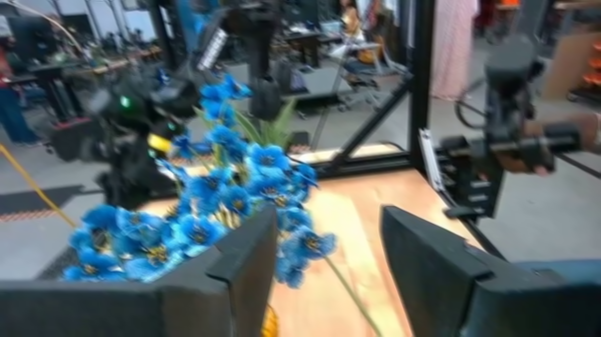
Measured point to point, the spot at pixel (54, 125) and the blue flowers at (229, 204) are 4.41m apart.
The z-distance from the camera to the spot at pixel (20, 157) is 3.74m.
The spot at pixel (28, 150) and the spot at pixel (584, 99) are 6.63m apart.
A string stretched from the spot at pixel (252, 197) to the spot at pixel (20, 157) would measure 4.96m.
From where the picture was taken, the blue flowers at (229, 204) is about 0.21m away.
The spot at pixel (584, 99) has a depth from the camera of 3.25m.
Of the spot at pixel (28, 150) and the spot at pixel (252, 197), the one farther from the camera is the spot at pixel (28, 150).
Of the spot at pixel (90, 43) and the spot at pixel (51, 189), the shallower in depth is the spot at pixel (51, 189).
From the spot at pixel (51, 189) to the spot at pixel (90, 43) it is 2.63m.
